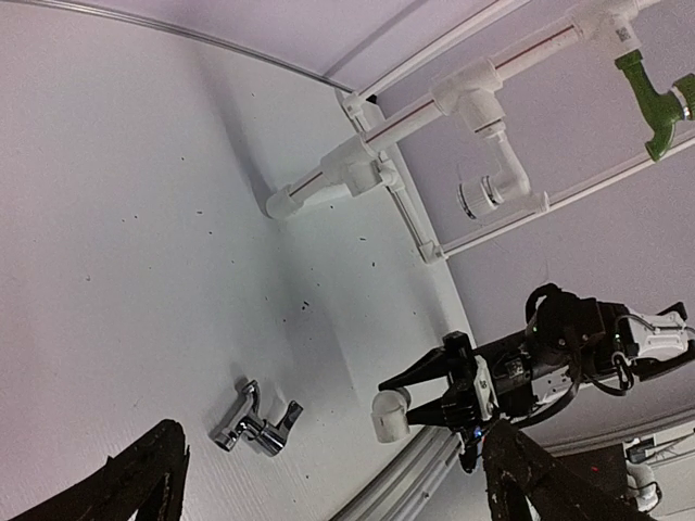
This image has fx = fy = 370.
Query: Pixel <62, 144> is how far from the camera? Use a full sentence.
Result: The camera depth at pixel <62, 144> is 29.0cm.
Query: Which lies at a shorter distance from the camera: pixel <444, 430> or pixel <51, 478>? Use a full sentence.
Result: The nearer to the camera, of pixel <444, 430> and pixel <51, 478>, is pixel <51, 478>.
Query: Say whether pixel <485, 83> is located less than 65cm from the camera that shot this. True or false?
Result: True.
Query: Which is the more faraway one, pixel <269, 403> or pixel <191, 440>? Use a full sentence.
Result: In this photo, of pixel <269, 403> and pixel <191, 440>, the more distant one is pixel <269, 403>.
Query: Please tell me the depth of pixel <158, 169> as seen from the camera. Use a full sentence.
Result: From the lens, pixel <158, 169> is about 37.3cm away.
